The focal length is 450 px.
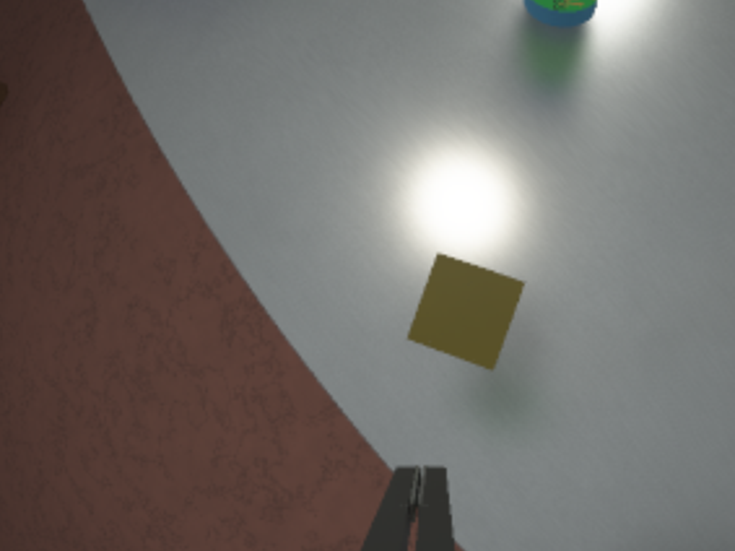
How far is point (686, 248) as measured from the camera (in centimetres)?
18.5

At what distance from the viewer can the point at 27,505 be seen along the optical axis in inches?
56.91

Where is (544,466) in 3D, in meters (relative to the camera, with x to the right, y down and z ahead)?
(0.085, 0.093, 0.195)

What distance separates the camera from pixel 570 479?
0.190 meters

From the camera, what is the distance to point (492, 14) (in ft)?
0.770

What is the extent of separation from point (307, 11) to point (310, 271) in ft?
0.592

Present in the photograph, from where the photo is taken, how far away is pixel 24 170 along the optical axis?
162.4 centimetres

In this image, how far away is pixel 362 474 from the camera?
97.9cm

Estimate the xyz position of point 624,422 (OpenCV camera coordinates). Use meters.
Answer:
(0.123, 0.069, 0.185)

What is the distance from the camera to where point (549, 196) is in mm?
211

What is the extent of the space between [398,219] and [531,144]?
0.079 metres

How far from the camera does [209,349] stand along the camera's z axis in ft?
3.776

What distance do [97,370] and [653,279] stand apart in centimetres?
154.6
